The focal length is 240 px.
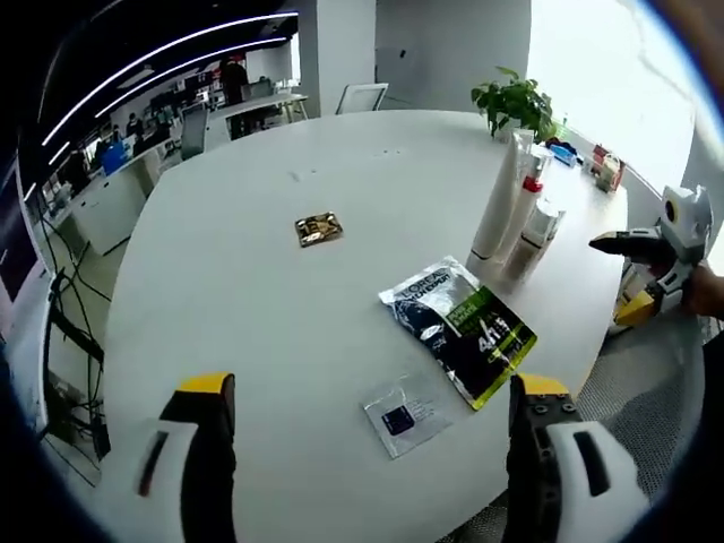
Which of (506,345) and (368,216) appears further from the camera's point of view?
(368,216)

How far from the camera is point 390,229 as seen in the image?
346 millimetres

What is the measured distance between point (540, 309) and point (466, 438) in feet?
0.62

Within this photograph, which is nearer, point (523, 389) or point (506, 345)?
point (523, 389)

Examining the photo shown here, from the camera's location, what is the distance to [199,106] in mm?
2280

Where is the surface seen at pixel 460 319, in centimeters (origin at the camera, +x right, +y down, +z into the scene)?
(10.2, 5.2, 23.8)

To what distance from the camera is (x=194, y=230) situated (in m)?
0.36

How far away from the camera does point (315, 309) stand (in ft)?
0.83

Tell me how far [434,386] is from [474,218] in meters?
0.29

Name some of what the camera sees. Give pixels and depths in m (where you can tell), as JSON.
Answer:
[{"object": "potted plant", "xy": [515, 104], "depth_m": 0.589}, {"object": "small gold-brown packet", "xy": [318, 229], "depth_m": 0.343}, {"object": "sachet", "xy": [460, 328], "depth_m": 0.232}, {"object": "bottle group", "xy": [515, 215]}]

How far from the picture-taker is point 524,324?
23.1 cm

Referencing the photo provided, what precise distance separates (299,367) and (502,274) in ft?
0.84

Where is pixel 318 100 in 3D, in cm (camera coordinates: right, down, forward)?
(-54.0, -192.2, 214.9)

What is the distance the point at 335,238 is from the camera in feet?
1.09

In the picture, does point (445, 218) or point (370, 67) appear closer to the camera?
point (445, 218)

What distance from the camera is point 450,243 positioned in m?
0.33

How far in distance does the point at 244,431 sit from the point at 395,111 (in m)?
1.28

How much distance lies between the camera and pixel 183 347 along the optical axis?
0.21 m
